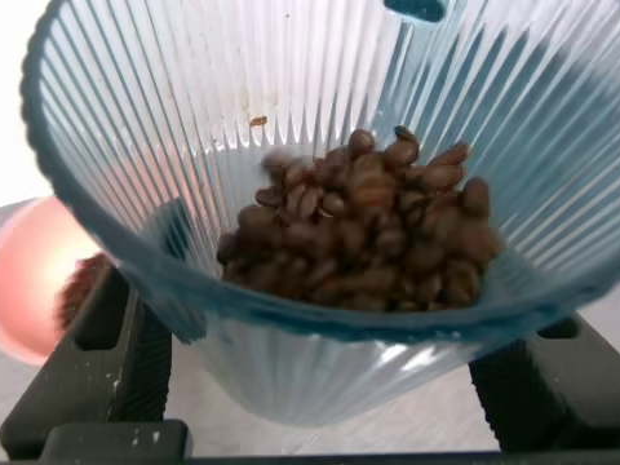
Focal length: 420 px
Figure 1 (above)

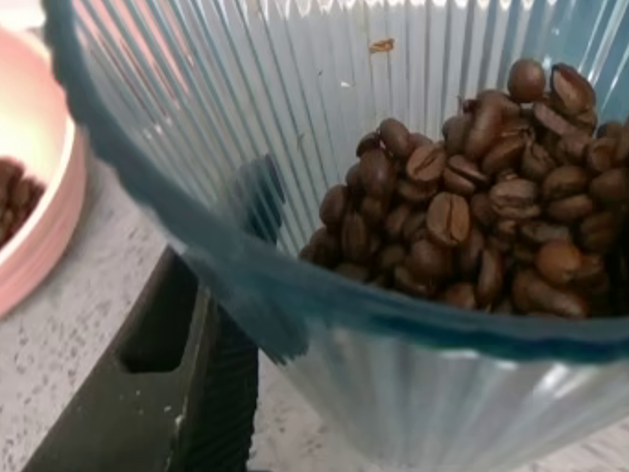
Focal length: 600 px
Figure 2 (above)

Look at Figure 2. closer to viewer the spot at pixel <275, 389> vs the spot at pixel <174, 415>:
The spot at pixel <174, 415>
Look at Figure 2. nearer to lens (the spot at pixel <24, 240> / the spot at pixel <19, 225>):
The spot at pixel <24, 240>
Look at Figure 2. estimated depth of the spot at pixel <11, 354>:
277 millimetres
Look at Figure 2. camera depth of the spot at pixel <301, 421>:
257 millimetres
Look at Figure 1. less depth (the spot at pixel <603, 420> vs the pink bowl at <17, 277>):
The spot at pixel <603, 420>
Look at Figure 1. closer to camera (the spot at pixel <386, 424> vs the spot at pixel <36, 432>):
The spot at pixel <36, 432>
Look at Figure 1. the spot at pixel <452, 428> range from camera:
314 millimetres
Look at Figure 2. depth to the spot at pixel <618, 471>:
240 millimetres
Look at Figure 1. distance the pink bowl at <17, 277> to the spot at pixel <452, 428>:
350 millimetres
